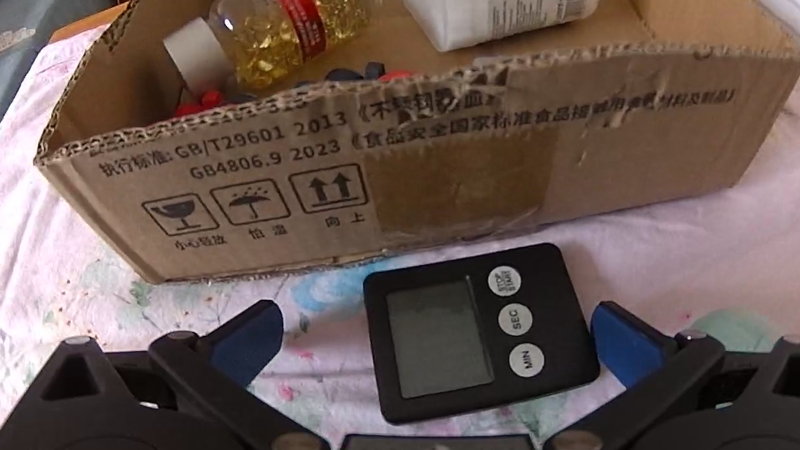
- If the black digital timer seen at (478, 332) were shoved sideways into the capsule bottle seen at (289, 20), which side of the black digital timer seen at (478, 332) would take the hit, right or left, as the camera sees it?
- Left.
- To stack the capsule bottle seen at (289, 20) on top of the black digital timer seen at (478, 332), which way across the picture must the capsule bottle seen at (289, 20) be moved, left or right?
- Right.
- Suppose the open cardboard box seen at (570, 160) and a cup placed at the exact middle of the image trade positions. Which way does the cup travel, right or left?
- Right.
